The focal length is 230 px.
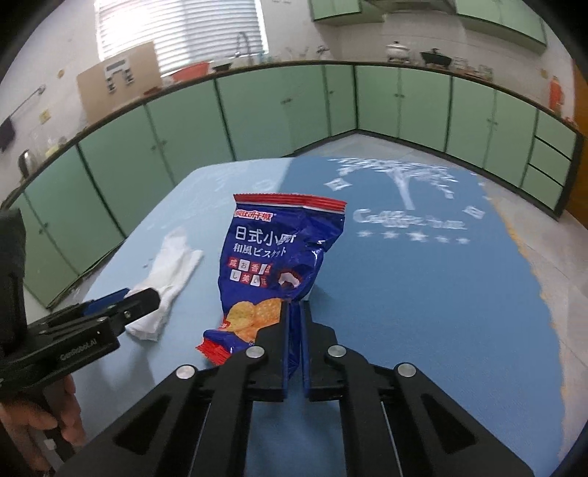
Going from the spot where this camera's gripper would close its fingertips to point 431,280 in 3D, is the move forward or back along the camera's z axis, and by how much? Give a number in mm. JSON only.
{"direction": "forward", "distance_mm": 32}

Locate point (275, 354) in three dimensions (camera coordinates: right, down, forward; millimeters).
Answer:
(-7, 36, 73)

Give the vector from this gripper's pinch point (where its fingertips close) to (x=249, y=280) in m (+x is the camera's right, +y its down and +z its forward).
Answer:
(-0.030, -0.017, 0.012)

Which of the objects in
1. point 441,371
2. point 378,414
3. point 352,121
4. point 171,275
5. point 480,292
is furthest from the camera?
point 352,121

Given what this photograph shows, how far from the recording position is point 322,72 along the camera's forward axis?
1.392 m

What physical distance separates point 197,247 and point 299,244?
15.1cm

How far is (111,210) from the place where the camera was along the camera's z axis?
96.4 centimetres

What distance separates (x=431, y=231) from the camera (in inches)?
7.89

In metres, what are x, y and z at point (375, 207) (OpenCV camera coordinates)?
(0.091, -0.048, 0.239)

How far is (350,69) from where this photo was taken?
153.6 centimetres

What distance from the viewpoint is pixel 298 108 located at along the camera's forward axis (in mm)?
1447

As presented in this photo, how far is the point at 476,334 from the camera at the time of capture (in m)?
0.118

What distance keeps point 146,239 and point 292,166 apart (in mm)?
243

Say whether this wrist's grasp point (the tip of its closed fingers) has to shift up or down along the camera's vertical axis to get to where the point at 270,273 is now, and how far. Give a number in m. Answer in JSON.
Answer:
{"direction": "up", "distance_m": 0.023}

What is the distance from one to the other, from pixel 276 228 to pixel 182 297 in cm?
11.5

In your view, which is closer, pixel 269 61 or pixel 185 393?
pixel 185 393

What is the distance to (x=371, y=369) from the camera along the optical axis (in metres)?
0.061

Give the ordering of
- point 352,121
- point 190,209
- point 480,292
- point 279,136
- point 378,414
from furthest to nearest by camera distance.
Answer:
1. point 352,121
2. point 279,136
3. point 190,209
4. point 480,292
5. point 378,414

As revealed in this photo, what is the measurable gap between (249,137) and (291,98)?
0.448 m

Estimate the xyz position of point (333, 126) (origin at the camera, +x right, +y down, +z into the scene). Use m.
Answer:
(0.350, -1.106, 1.784)

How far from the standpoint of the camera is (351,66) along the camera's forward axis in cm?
152.1

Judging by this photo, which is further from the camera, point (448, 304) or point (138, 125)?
point (138, 125)

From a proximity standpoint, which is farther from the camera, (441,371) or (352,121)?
(352,121)

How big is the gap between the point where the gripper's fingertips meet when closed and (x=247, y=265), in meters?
0.044

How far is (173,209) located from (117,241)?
1185 millimetres

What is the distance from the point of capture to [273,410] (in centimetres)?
11.1

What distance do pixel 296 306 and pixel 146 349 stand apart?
0.142m
